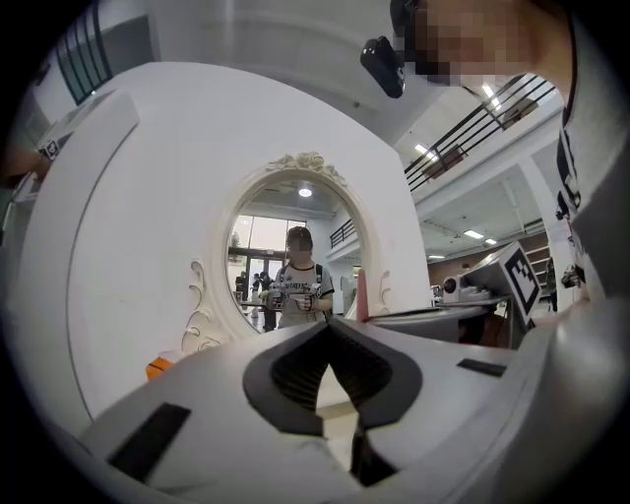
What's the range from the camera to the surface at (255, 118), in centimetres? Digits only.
49.9
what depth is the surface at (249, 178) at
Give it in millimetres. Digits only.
408
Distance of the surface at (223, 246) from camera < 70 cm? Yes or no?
Yes
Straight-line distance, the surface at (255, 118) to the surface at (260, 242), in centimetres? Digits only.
57.2
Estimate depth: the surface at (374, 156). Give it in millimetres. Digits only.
739
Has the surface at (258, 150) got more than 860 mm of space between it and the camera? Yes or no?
No
